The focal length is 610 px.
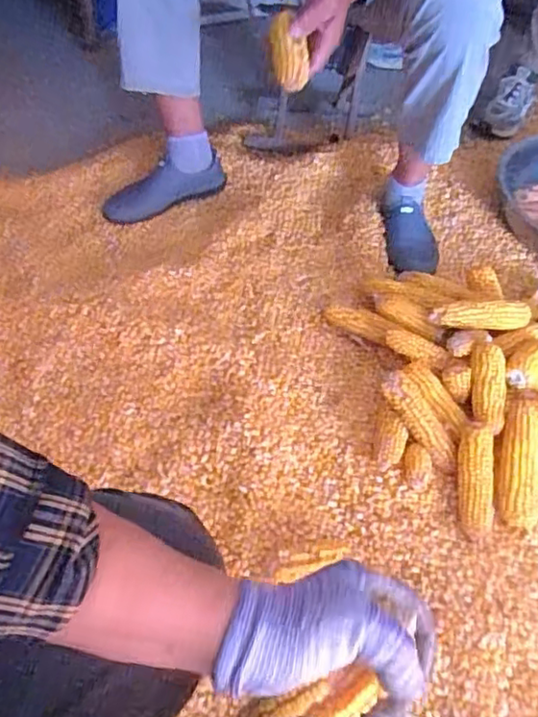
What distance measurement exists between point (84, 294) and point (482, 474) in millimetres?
678

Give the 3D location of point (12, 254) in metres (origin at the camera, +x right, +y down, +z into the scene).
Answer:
(-0.462, -0.189, 1.080)

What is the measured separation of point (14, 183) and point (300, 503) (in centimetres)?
93.7

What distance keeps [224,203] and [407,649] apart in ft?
3.669

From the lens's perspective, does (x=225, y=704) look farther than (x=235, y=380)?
No

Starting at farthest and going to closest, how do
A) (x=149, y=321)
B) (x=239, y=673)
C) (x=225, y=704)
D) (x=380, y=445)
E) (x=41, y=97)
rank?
(x=41, y=97) > (x=149, y=321) > (x=380, y=445) > (x=225, y=704) > (x=239, y=673)

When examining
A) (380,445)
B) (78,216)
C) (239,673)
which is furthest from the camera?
(78,216)

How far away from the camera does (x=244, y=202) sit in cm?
130.1

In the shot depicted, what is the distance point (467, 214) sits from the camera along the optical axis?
133.9 cm

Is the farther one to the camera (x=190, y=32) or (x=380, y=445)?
(x=190, y=32)

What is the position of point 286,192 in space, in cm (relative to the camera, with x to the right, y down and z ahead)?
(3.8, -36.5, 131.5)

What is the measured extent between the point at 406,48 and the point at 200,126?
446 millimetres

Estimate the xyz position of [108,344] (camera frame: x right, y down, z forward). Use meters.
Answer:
(-0.257, -0.024, 0.966)

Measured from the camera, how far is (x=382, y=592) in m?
0.360

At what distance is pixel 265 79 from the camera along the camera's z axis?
1.600 m

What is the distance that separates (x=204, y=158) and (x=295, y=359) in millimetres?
552

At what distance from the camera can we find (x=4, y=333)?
97.4 centimetres

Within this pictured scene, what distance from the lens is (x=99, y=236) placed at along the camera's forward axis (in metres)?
1.210

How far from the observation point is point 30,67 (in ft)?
5.477

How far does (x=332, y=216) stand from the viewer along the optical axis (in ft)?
4.178

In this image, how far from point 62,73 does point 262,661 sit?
1.755m

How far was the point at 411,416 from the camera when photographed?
87.9 cm

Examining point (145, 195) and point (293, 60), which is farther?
point (145, 195)
